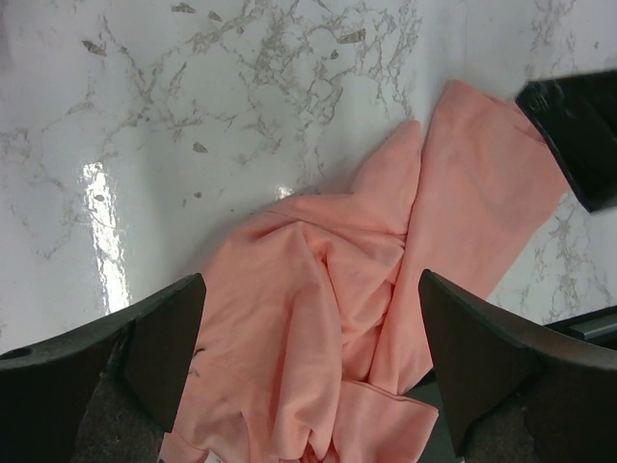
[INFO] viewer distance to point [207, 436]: 30.0 cm.
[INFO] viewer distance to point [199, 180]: 27.3 cm.
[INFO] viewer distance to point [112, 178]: 25.3 cm.
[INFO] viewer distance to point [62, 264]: 25.1 cm.
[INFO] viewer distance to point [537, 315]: 43.7 cm.
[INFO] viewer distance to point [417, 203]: 31.9 cm.
